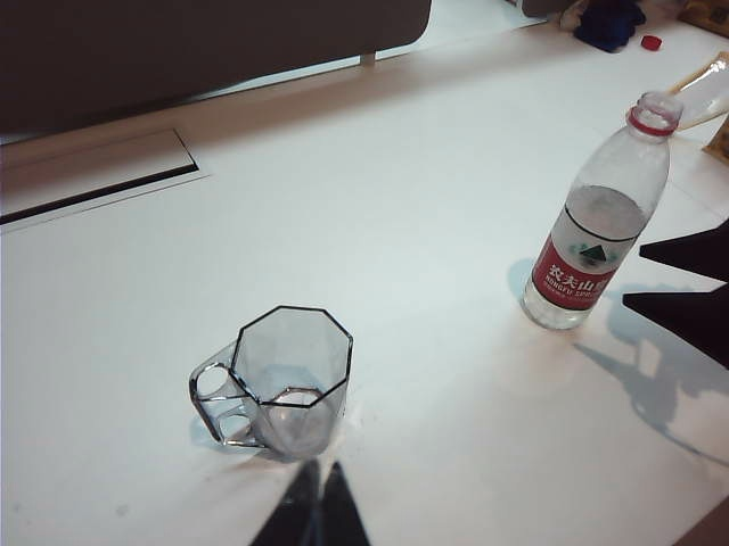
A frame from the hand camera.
[INFO] further back: pixel (117, 74) or pixel (596, 354): Pixel (117, 74)
[INFO] camera-to-pixel (647, 183) distance: 37.2 centimetres
[INFO] pixel (502, 397) vs pixel (539, 191) closest: Pixel (502, 397)
